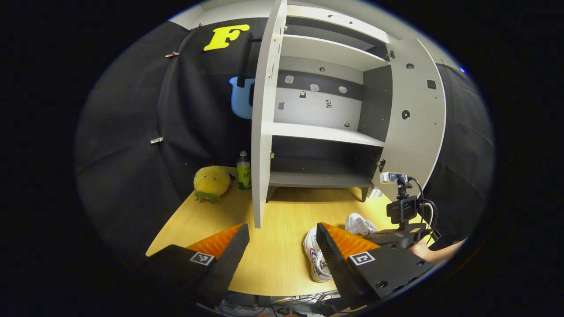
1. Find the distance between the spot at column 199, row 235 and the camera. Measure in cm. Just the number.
33.8
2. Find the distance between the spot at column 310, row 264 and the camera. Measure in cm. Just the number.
27.9
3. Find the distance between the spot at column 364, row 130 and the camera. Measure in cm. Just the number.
64.2
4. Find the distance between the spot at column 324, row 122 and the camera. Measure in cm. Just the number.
69.3
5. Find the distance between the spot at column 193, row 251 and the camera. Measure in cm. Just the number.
6.8
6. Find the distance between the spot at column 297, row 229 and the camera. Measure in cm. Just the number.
43.1
